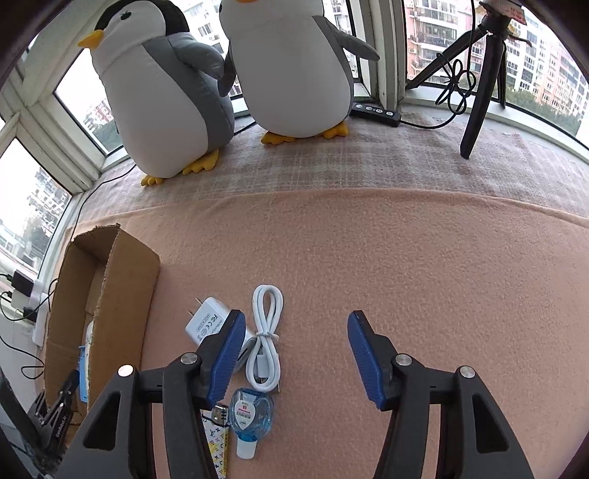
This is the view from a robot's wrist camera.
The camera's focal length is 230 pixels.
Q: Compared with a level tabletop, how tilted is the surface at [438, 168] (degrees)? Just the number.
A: 0
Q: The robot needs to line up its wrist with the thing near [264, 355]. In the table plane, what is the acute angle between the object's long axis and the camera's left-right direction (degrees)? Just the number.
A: 87
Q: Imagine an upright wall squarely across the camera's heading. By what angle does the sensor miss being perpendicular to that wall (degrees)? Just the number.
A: 33
